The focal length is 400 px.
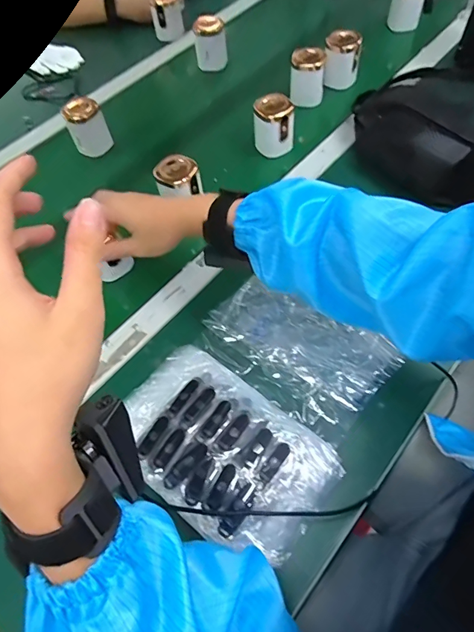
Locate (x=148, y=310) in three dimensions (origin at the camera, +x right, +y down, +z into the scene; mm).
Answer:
(-113, -7, 519)

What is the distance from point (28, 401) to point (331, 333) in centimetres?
35.3

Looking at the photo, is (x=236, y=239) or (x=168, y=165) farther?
(x=168, y=165)

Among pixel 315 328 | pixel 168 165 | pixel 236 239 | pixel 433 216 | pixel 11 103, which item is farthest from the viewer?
pixel 11 103

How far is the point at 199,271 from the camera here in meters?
0.546

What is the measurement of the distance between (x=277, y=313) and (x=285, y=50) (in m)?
0.841

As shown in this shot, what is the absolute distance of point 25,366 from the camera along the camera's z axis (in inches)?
7.55

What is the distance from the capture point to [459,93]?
2.054 ft

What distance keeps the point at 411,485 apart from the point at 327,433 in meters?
0.191

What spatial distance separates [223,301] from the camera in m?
0.519

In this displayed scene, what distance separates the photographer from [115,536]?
220 mm

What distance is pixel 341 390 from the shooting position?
17.22 inches

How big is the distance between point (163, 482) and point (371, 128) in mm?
566

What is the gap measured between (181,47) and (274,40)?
30.9cm

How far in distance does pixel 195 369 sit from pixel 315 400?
5.29 inches

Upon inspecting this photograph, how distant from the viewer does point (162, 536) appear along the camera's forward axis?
0.800ft

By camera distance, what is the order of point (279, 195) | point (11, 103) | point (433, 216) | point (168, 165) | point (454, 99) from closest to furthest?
point (433, 216), point (279, 195), point (168, 165), point (454, 99), point (11, 103)

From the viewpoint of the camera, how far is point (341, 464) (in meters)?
0.390

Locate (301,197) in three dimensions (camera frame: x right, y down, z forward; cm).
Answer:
(6.0, -11.0, 37.7)

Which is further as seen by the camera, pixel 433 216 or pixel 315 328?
pixel 315 328

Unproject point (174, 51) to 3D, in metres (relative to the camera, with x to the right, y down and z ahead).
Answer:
(-0.128, -0.544, 0.832)

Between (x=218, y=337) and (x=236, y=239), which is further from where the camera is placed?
(x=218, y=337)

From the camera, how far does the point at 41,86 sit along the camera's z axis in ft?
2.774
